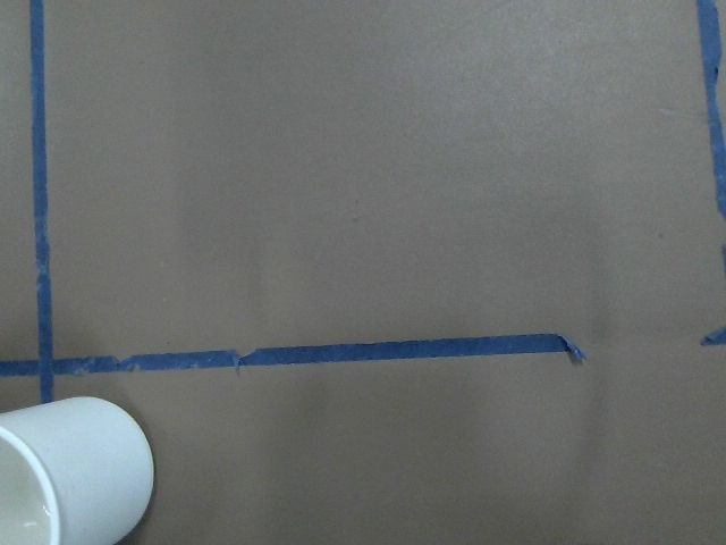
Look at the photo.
Estimate the camera's range to point 141,208. Write numbers in words.
thirty-two centimetres
Roughly how far is point 158,508 from point 208,76 in the actual scene? Write numbers in words.
twenty-six centimetres
Tell me the distance from the viewpoint to point 435,529. Write numbers in words.
twenty-eight centimetres
How far from the camera would you say point 338,472 is? Write numbers in words.
twenty-nine centimetres
Guess how far point 158,508 is from the lens. Write numbers in words.
thirty-one centimetres
Could you tell me how far apart point 307,311 and point 631,53 really are? Write numbers in words.
twenty-two centimetres
What's the straight distance from point 141,208 over to point 435,529? Write numbers in words.
twenty-five centimetres
